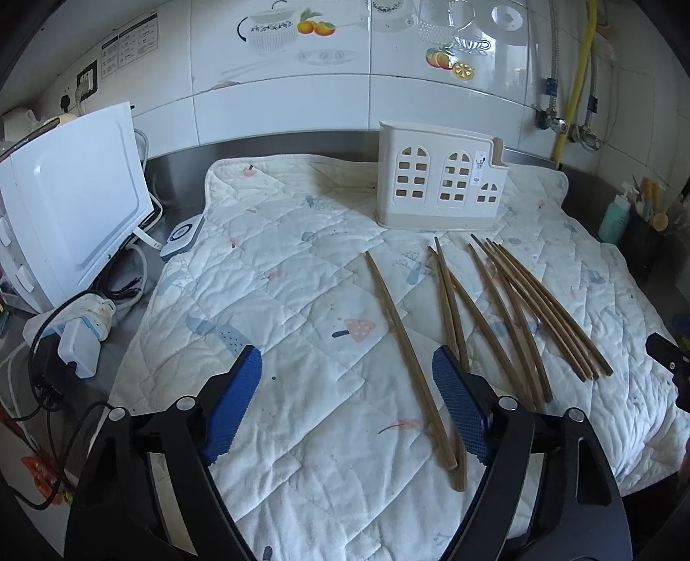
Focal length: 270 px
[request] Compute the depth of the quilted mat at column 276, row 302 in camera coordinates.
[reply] 252 millimeters
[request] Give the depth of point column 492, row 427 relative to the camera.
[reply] 61 millimeters
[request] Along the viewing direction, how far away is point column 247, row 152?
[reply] 424 millimeters
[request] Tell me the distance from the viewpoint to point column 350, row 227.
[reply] 363 millimeters
